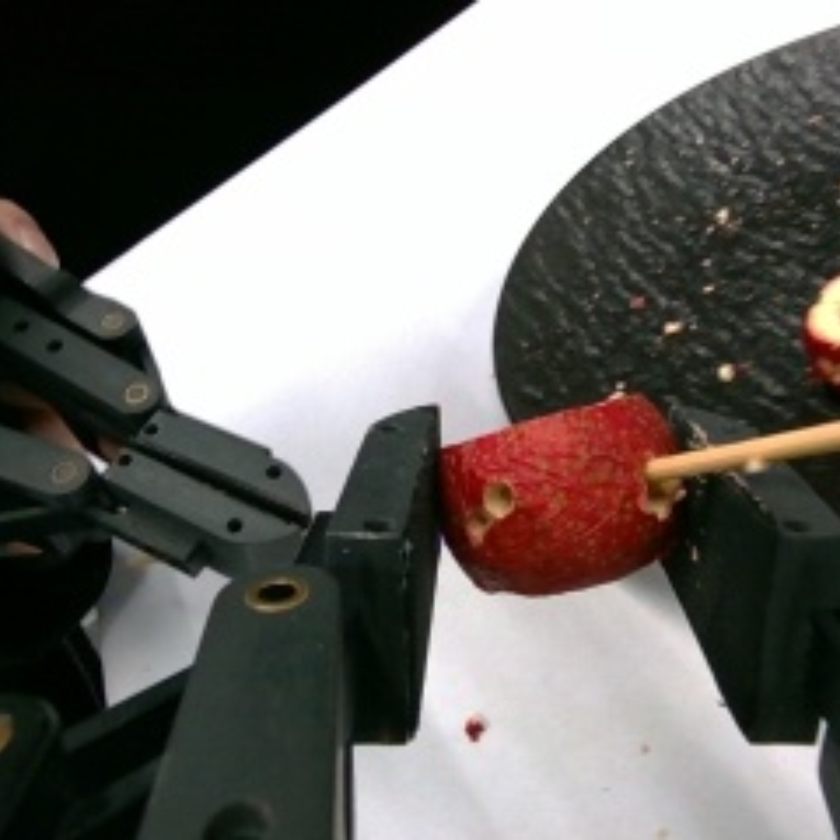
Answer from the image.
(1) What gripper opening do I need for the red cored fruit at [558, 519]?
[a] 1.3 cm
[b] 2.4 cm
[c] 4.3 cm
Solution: [b]
